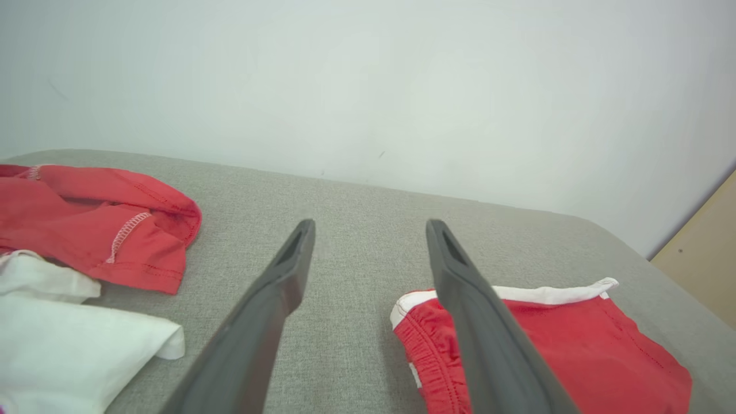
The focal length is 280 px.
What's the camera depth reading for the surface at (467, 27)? about 509 millimeters
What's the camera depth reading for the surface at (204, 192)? about 323 millimeters
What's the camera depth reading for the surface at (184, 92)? about 474 millimeters
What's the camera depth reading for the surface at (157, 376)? about 159 millimeters
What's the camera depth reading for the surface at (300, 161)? about 583 millimeters
